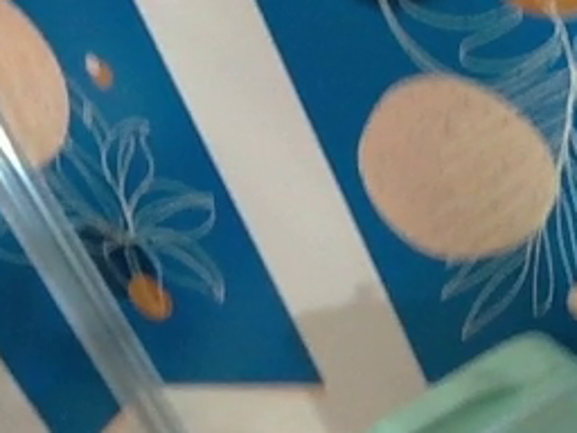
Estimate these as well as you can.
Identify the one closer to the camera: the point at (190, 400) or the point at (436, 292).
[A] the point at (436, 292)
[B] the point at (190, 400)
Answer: A
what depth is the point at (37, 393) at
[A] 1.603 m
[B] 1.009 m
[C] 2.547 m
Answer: B
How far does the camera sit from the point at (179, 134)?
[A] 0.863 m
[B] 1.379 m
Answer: A
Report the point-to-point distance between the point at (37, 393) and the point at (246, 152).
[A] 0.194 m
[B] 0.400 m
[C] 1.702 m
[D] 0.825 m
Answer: B
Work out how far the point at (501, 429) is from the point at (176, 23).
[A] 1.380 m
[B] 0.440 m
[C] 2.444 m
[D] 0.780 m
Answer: B
